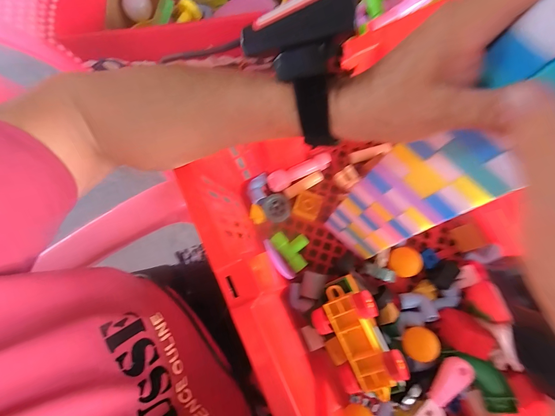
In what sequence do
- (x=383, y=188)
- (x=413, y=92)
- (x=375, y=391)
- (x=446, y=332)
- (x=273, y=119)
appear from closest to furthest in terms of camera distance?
(x=413, y=92)
(x=273, y=119)
(x=383, y=188)
(x=375, y=391)
(x=446, y=332)

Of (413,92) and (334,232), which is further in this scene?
(334,232)

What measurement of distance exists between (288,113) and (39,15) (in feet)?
1.856

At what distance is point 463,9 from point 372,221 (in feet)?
0.664

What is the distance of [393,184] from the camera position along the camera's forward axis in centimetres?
24.7

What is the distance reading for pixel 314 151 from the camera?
0.408 meters

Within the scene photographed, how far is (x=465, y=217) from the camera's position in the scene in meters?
0.362

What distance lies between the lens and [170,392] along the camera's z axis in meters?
0.233

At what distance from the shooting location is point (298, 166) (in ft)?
1.298

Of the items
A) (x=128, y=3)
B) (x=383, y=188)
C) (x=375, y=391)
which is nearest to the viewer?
(x=383, y=188)

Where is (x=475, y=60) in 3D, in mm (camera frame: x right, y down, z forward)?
(97, -72, 139)

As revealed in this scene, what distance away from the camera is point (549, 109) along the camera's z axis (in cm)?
10.8

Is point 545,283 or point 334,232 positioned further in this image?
point 334,232

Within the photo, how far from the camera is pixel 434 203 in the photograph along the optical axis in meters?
0.226

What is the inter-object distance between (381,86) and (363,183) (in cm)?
12.4

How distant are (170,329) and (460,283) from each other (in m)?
0.338

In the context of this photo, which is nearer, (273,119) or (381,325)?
(273,119)

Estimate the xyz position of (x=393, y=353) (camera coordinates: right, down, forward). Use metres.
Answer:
(0.119, 0.149, 0.290)

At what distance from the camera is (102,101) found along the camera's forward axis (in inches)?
7.99

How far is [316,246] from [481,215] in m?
0.207

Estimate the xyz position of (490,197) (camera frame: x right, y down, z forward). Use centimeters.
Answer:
(14.0, -0.7, 18.7)

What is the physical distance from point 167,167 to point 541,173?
0.235 metres

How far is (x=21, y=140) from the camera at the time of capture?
18.0 centimetres
